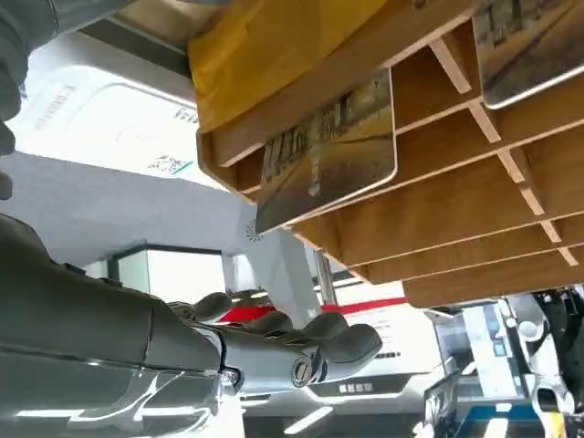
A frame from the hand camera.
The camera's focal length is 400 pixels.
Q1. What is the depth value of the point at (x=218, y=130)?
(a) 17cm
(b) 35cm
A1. (a)

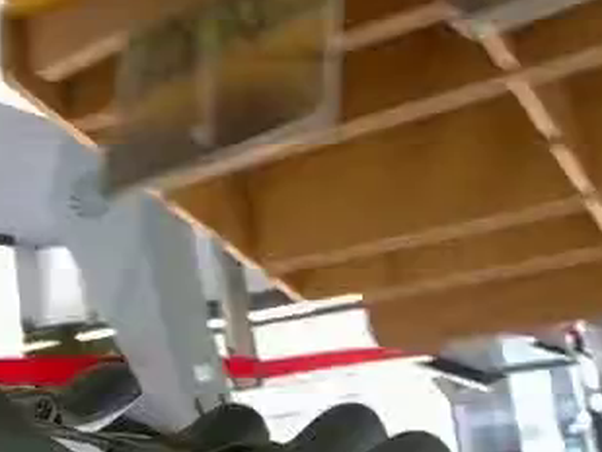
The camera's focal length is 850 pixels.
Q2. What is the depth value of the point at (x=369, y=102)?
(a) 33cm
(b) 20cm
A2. (b)

